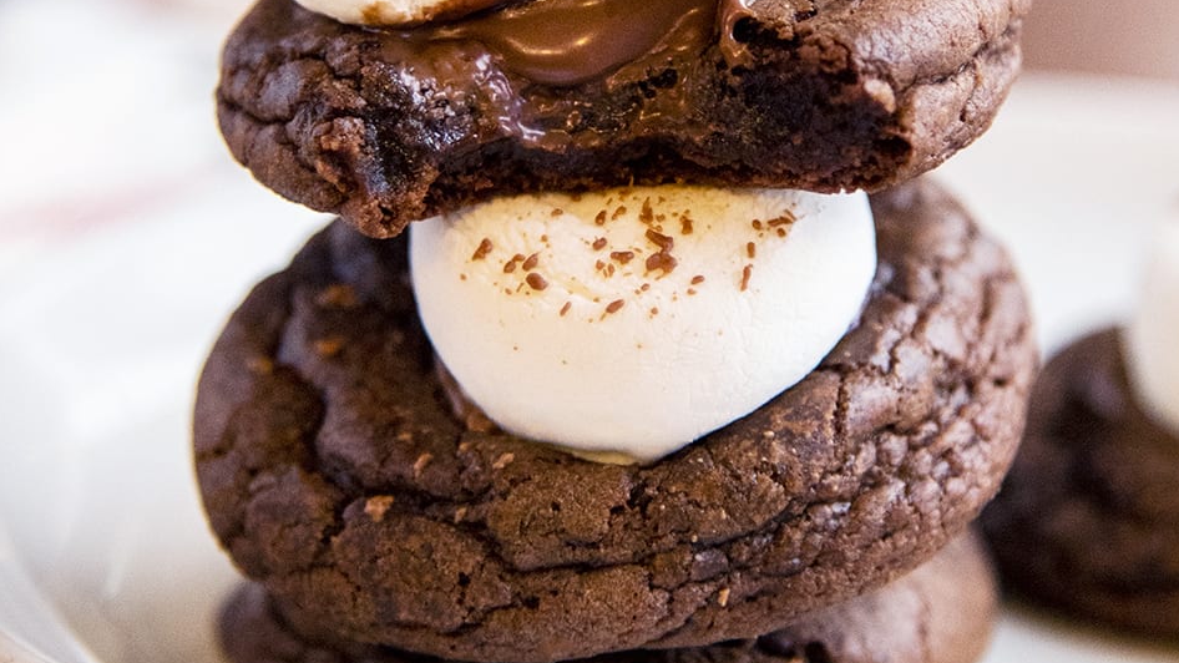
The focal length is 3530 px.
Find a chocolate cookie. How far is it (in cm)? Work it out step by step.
Location: (600, 532)
Opposite edges: (207, 499), (1020, 426)
Size in pixels = √((1020 − 207)² + (499 − 426)²) = 816 px
Real size ≈ 6.5 cm
Depth = focal length × real size ÷ size in pixels = 3530 × 6.5 ÷ 816 = 28.1 cm
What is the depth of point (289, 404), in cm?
29.1
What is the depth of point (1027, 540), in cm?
32.0
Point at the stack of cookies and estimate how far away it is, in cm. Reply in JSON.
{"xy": [607, 282], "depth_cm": 27.4}
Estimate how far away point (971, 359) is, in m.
0.288
